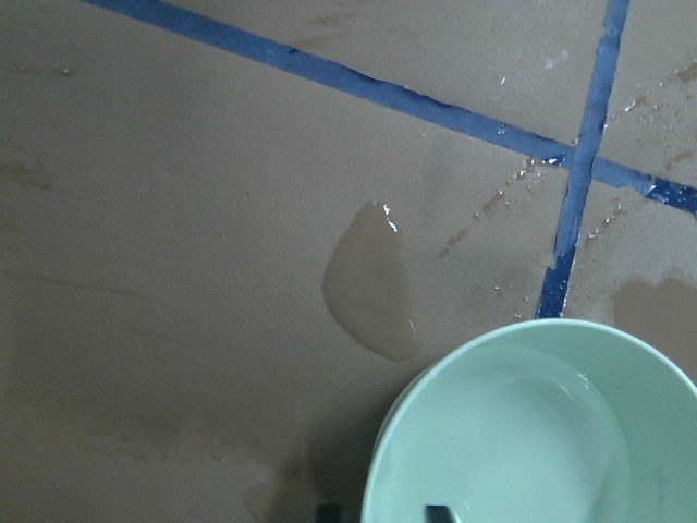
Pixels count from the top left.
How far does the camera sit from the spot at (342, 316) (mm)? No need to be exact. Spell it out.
one hundred eighty-eight millimetres
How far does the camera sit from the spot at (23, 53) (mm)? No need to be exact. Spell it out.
one hundred seventy-seven millimetres
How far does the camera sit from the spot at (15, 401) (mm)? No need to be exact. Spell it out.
one hundred sixty-eight millimetres
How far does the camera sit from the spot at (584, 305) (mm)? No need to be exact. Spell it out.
two hundred three millimetres
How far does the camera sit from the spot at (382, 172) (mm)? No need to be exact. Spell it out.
one hundred ninety-four millimetres
